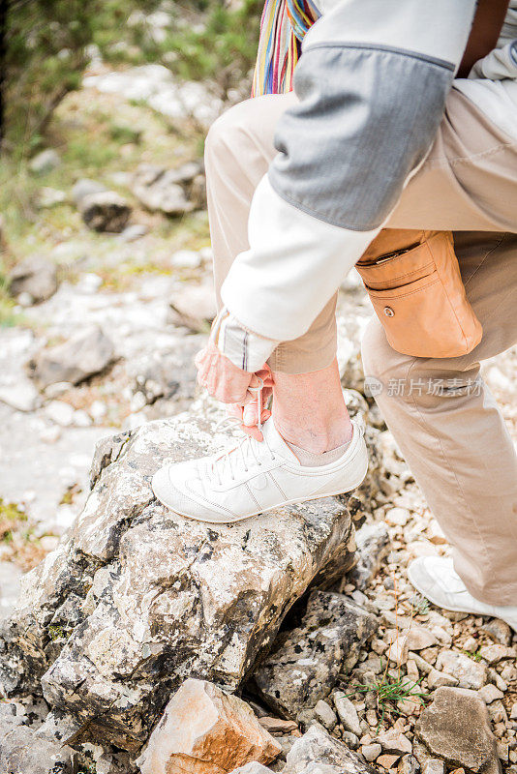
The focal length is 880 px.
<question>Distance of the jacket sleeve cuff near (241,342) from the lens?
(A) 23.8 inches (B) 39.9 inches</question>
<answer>(B) 39.9 inches</answer>
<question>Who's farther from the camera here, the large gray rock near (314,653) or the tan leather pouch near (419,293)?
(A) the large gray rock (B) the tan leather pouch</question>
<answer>(A) the large gray rock</answer>
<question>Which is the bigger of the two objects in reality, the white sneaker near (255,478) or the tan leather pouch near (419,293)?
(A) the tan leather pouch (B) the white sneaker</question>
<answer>(B) the white sneaker</answer>
